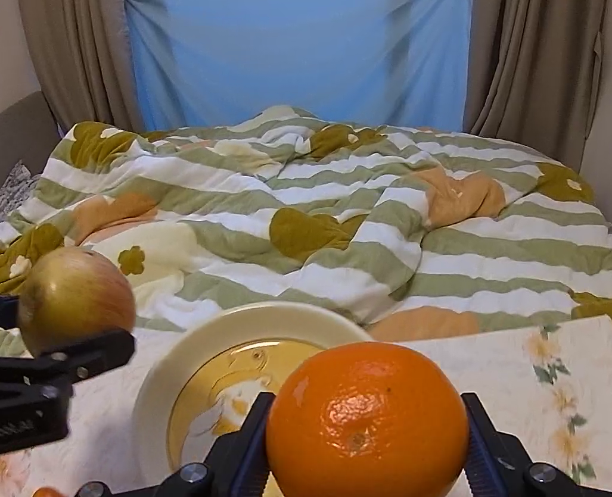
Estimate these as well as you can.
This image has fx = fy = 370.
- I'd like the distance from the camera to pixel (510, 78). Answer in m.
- Roughly 1.008 m.
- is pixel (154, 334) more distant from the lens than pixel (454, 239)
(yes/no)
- No
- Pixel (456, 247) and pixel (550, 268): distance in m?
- Best guess: 0.195 m.
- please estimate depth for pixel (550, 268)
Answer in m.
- Pixel (550, 268) sits about 0.583 m away.
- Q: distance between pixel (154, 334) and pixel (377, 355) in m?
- Roughly 0.323 m in a straight line.
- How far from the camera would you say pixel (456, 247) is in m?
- Around 0.679 m.
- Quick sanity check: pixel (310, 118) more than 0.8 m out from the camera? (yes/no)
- Yes
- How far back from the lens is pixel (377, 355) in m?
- It's about 0.096 m away.
